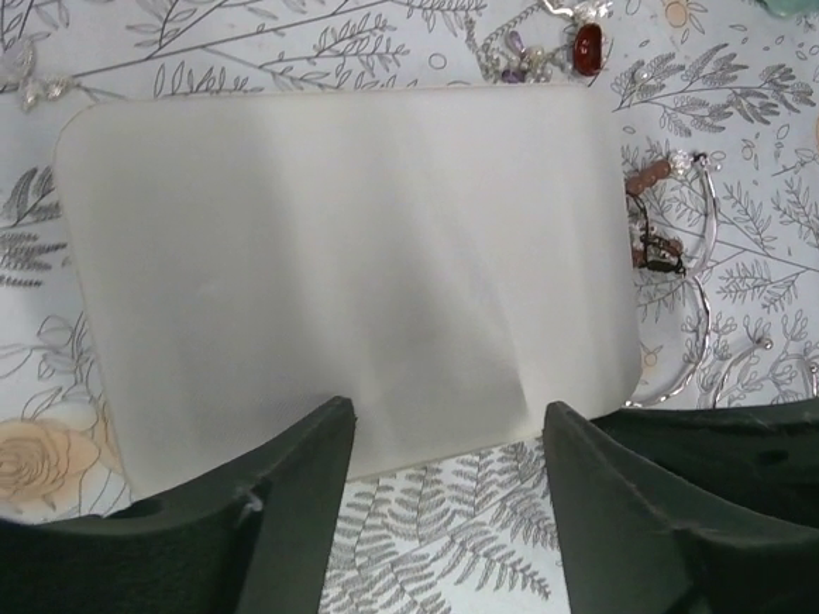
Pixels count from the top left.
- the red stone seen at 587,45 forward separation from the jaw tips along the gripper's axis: 14.3 centimeters.
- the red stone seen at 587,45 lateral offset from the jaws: Right: 5.6 centimeters.
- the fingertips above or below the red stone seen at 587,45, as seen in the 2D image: Below.
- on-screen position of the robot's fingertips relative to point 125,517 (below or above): Above.
